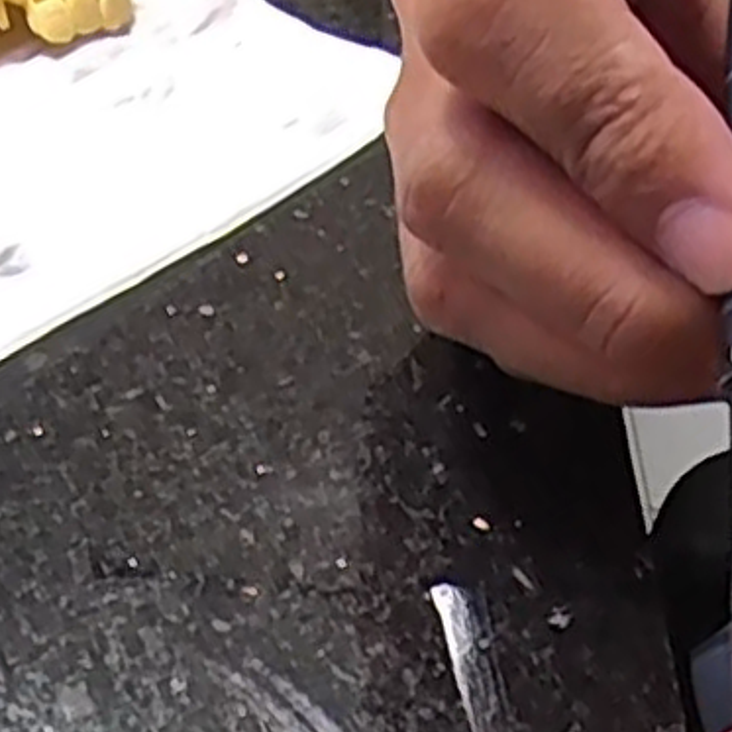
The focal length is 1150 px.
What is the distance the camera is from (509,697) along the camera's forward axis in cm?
14.8

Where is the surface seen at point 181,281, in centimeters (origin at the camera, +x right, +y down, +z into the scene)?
(-3.5, -1.6, 21.5)

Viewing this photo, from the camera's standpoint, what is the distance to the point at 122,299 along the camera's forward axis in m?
0.21

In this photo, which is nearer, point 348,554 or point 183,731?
point 183,731

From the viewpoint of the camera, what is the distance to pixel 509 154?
0.14 metres

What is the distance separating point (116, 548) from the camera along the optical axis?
0.535 feet

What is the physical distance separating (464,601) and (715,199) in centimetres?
6.4

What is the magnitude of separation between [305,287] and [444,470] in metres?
0.05

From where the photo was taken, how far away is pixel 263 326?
207 millimetres

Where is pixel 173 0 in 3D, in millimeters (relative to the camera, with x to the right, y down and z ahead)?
(-49, -92, 294)

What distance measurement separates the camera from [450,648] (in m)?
0.15

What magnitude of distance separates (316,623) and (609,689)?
0.130 ft

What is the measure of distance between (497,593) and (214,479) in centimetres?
4.6

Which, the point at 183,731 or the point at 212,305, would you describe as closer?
the point at 183,731

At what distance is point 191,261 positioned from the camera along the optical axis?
22.0 cm

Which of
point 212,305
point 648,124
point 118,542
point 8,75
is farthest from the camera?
point 8,75

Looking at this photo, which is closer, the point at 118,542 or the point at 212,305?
the point at 118,542

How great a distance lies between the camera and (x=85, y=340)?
7.85 inches

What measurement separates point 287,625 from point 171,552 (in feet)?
0.07

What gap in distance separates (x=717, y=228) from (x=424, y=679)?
0.219 ft

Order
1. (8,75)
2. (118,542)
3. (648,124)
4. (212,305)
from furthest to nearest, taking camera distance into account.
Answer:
(8,75) > (212,305) > (118,542) > (648,124)

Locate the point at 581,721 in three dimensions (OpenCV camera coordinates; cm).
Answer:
(2.8, 4.5, 14.6)

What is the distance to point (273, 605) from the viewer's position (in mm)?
157
